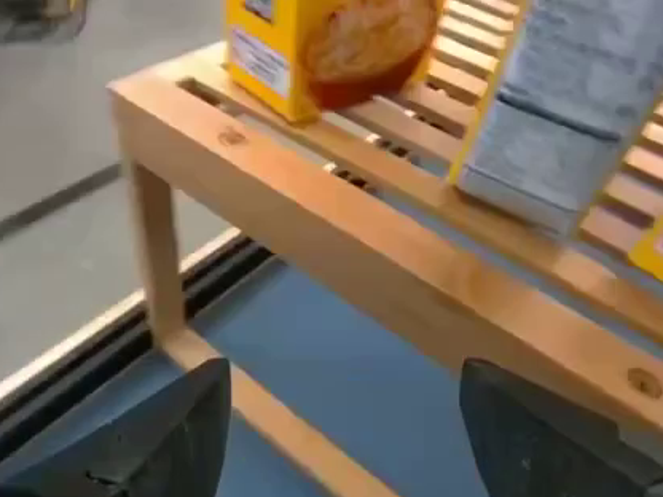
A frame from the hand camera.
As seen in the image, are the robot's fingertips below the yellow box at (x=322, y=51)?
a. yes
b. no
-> a
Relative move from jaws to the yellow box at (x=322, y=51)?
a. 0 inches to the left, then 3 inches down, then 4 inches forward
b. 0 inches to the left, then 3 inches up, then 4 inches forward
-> b
